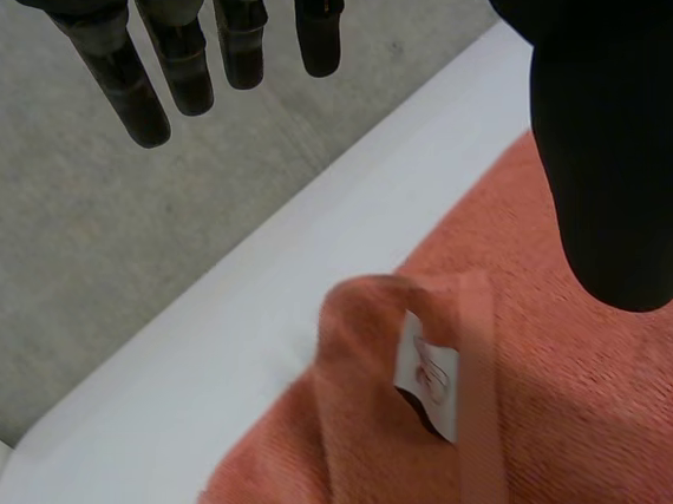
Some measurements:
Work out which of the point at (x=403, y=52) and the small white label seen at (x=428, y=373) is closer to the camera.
The small white label seen at (x=428, y=373).

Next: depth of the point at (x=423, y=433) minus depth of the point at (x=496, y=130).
-210mm.

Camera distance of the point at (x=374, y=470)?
202mm.

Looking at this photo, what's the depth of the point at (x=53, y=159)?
570mm.

